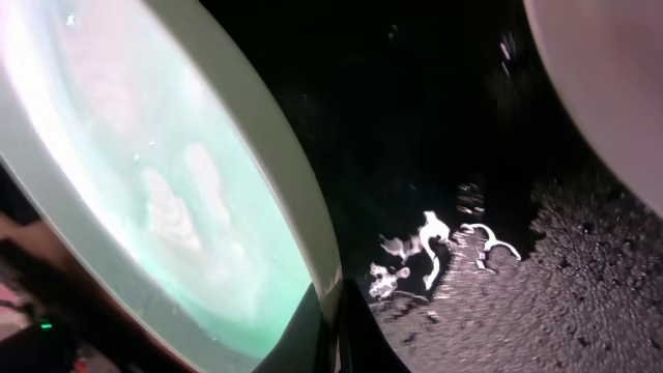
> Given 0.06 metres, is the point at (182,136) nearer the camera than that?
no
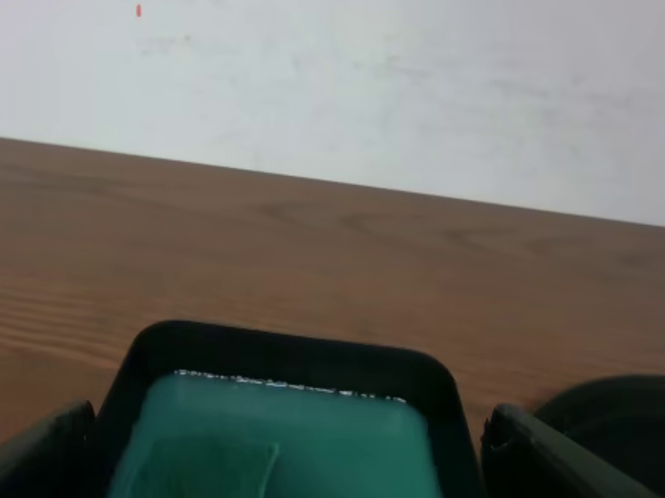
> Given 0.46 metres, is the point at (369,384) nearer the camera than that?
yes
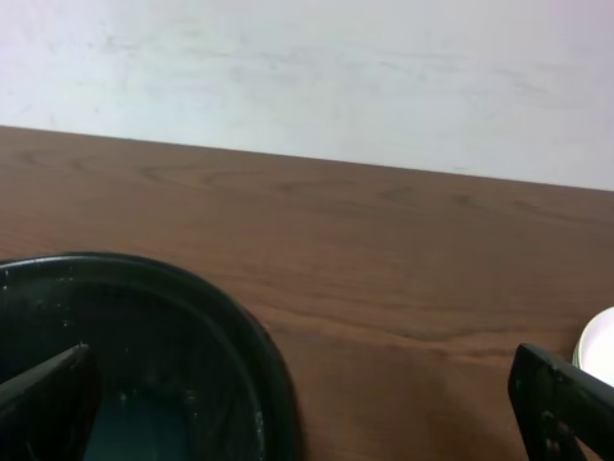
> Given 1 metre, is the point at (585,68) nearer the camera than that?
yes
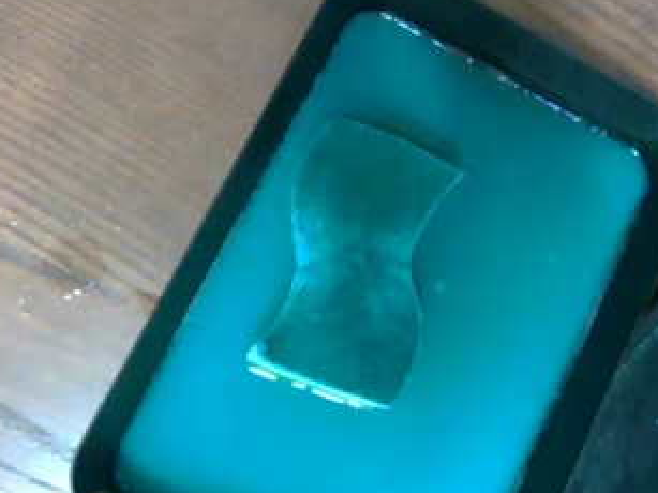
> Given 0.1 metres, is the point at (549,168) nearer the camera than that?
no
